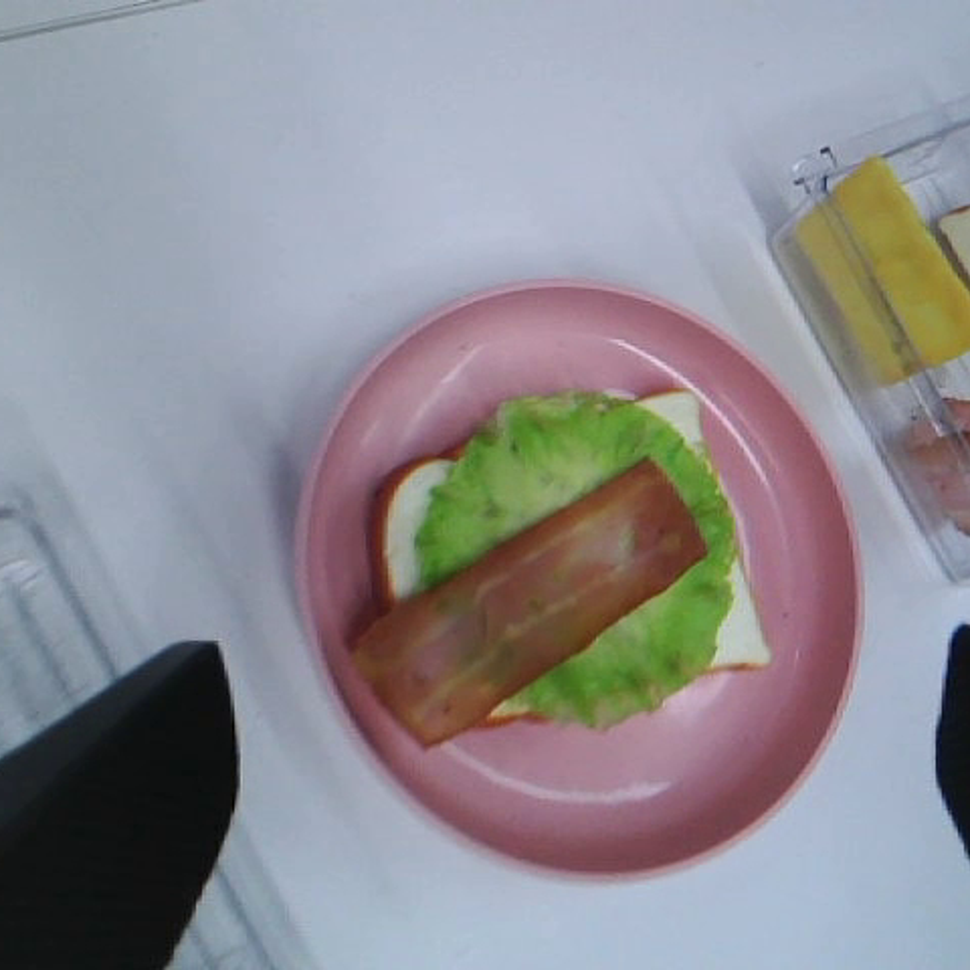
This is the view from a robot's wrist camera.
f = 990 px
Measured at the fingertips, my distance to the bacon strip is 0.210 m.
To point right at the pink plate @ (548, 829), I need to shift 0.009 m to the left and 0.169 m down.
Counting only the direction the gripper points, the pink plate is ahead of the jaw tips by 0.166 m.
